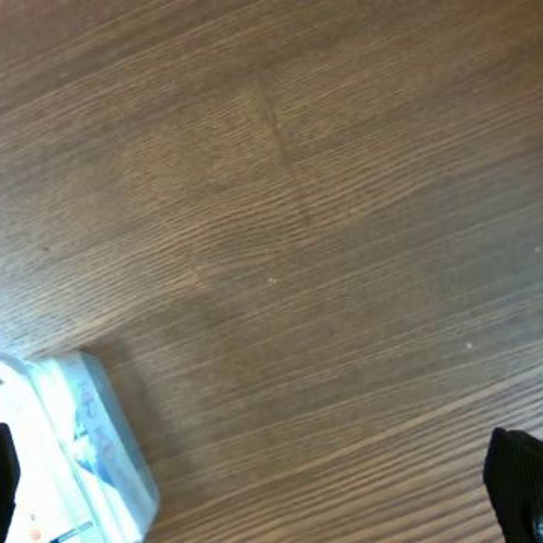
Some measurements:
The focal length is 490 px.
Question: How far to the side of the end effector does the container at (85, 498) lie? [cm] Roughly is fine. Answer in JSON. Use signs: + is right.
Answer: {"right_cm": -9}

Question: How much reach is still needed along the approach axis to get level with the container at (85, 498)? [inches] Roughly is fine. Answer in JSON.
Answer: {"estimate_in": 4}

